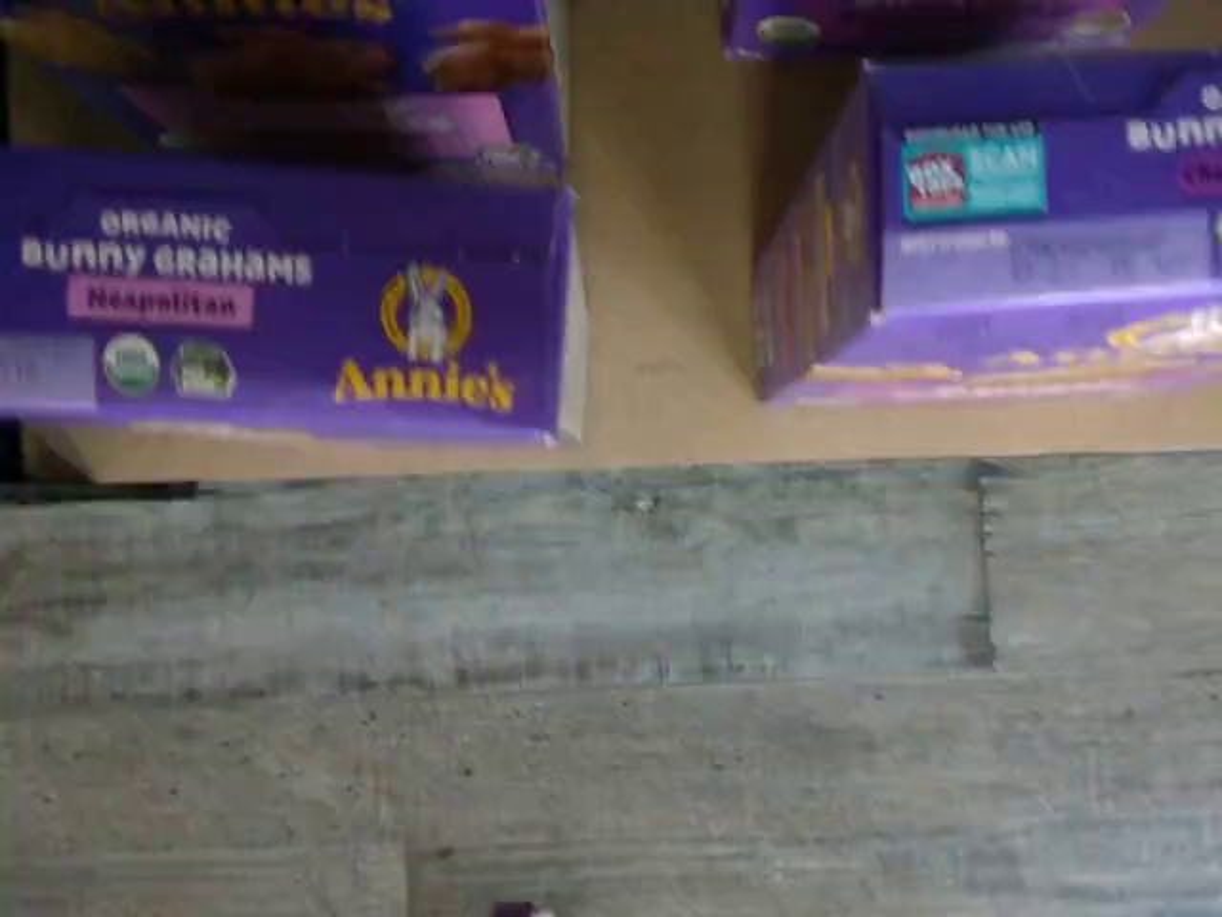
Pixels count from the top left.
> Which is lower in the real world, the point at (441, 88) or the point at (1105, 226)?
The point at (441, 88) is lower.
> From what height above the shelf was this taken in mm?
The camera is at 403 millimetres.
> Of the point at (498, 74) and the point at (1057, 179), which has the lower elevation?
It's the point at (498, 74).
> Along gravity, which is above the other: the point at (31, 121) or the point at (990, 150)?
It's the point at (990, 150).
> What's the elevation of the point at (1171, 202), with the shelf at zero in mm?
Its height is 203 millimetres.
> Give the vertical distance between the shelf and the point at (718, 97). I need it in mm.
Its height is 0 millimetres.
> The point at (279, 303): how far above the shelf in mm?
Its height is 203 millimetres.
